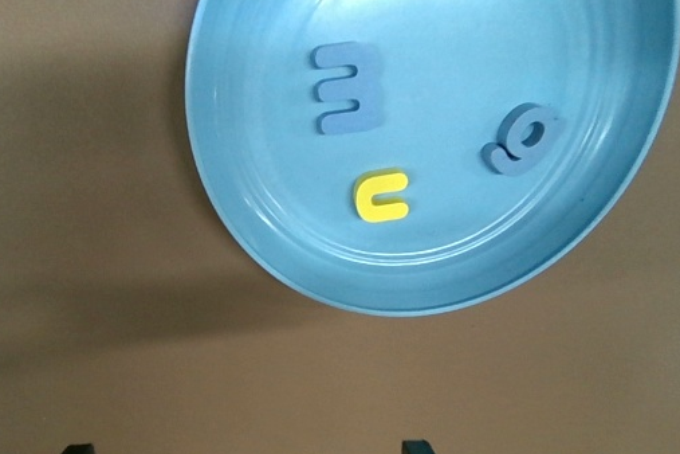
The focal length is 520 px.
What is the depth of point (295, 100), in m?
0.219
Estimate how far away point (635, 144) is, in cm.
22.1
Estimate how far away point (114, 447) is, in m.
0.306
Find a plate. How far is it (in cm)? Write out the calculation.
Position in the image: (458, 16)
Opposite edges: (188, 126), (659, 126)
Apparent span = 659 - 188 = 471 px
True span ~ 19.3 cm
Depth = focal length * true span / apparent span = 520 * 19.3 / 471 = 21.3 cm
